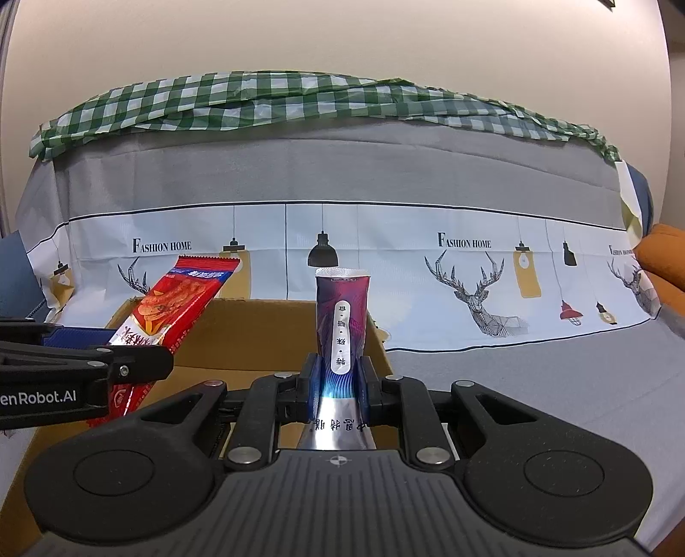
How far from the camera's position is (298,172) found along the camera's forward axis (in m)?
0.576

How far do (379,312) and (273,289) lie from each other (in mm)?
197

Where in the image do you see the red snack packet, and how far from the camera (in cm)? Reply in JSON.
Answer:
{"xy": [171, 309], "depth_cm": 18.0}

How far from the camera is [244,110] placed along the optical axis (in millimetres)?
522

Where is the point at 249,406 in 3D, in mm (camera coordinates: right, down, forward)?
(-23, 31, 77)

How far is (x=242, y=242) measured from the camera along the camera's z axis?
57.5 cm

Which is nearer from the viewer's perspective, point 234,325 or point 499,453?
point 499,453

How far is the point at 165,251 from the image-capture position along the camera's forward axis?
0.560 meters

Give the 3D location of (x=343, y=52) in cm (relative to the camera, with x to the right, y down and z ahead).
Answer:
(0.9, -57.8, 63.3)

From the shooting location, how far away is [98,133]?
451mm

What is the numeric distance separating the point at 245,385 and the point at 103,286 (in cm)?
43.2

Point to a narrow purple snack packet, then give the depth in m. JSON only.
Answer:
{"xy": [341, 326], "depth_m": 0.127}

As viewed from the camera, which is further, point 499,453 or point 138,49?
point 138,49

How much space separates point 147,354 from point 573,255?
0.877 meters

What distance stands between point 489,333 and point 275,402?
21.29 inches

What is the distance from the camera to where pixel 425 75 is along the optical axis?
26.61 inches

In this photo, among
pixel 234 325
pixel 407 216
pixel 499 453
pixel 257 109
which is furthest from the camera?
pixel 407 216

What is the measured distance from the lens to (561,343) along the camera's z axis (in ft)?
1.662

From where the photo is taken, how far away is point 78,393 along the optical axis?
8.3 centimetres
